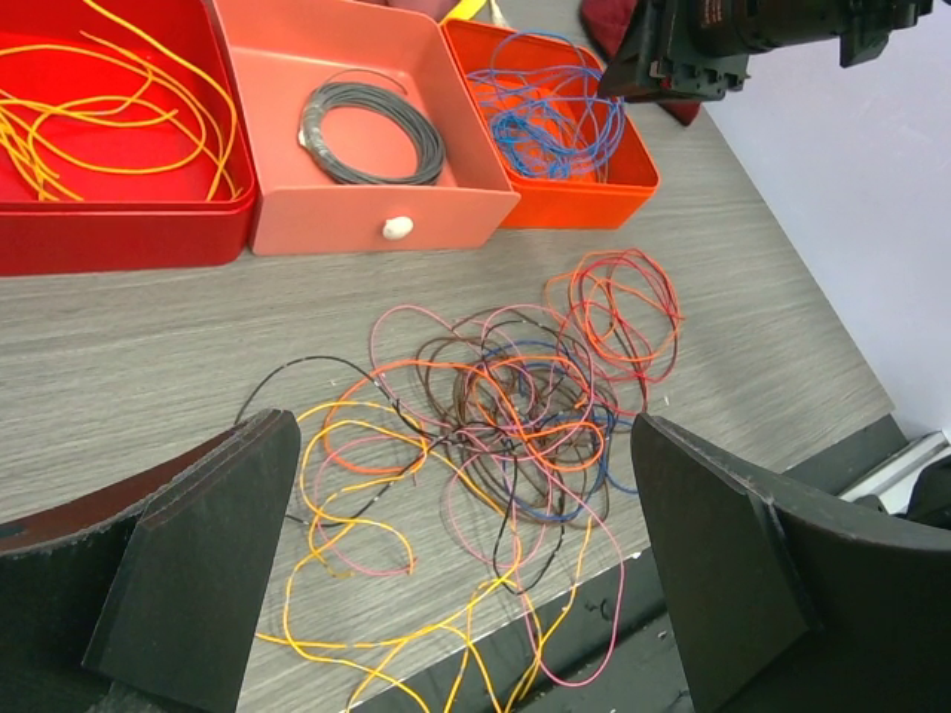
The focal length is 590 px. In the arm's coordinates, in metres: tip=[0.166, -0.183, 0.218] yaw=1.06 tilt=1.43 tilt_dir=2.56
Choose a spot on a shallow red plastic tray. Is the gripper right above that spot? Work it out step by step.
Shallow red plastic tray: pixel (140, 222)
Spot straight below the gripper: (297, 575)
Gap right in the image ≈ -0.115 m
Gap up in the image ≈ 0.161 m
Image right, in the arm's axes = (cos(yaw), sin(yaw)) = (cos(1.06), sin(1.06)) = (0.489, 0.872)
Image up, in the arm's axes = (-sin(yaw), cos(yaw)) = (-0.872, 0.489)
Move = gap right * image right + gap up * image up = -0.115 * (0.489, 0.872) + 0.161 * (-0.872, 0.489) = (-0.197, -0.022) m
New position = tip + move = (0.166, -0.183) + (-0.197, -0.022) = (-0.031, -0.205) m
Distance to move = sqrt((-0.197)^2 + (-0.022)^2) = 0.198 m
Lined up (within 0.02 m)? 0.198 >= 0.02, so no
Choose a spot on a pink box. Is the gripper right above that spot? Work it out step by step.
Pink box: pixel (291, 45)
Spot straight below the gripper: (297, 575)
Gap right in the image ≈ -0.068 m
Gap up in the image ≈ 0.395 m
Image right, in the arm's axes = (cos(yaw), sin(yaw)) = (cos(1.06), sin(1.06)) = (0.489, 0.872)
Image up, in the arm's axes = (-sin(yaw), cos(yaw)) = (-0.872, 0.489)
Move = gap right * image right + gap up * image up = -0.068 * (0.489, 0.872) + 0.395 * (-0.872, 0.489) = (-0.378, 0.134) m
New position = tip + move = (0.166, -0.183) + (-0.378, 0.134) = (-0.212, -0.049) m
Distance to move = sqrt((-0.378)^2 + 0.134^2) = 0.401 m
Lined up (within 0.02 m)? 0.401 >= 0.02, so no
